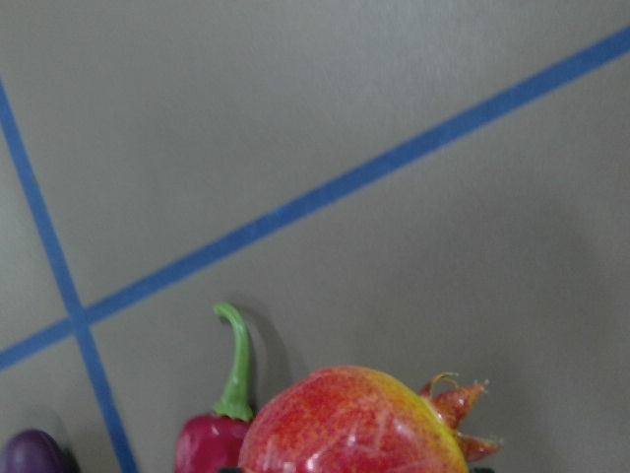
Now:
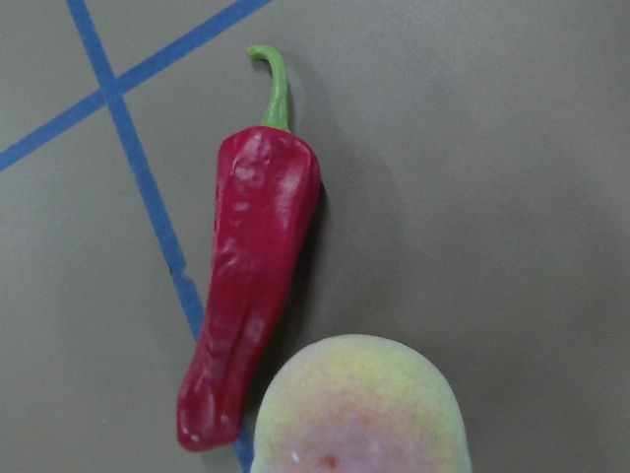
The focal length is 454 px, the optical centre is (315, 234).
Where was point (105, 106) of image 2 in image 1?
[73, 336]
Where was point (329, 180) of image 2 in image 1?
hidden
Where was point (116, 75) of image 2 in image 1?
[84, 305]
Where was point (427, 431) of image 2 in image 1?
out of view
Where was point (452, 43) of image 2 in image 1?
[405, 321]
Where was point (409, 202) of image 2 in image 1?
out of view
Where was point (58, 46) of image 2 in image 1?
[27, 267]
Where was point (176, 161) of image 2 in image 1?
[142, 402]
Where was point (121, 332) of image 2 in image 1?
out of view
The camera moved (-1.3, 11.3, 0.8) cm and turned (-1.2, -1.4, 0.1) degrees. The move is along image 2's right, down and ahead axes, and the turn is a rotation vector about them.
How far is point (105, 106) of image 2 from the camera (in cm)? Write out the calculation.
Match in image 1: (73, 336)
Lens distortion: small
Without the rotation = (73, 336) rotated by (1.2, 1.4, -0.1) degrees = (88, 325)
Parallax in y = 325 - 106 = 219 px
Pixels from centre = 325 - 234 = 91 px
Depth = (focal length × move down - pixels from centre × move ahead) / parallax = (454 × 11.3 - 91 × 0.8) / 219 = (5130.2 - 72.8) / 219 = 5057.4 / 219 = 23.1 cm
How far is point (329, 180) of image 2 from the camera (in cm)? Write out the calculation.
Match in image 1: hidden, so can't triangulate
Depth by eye ≈ 19.9 cm
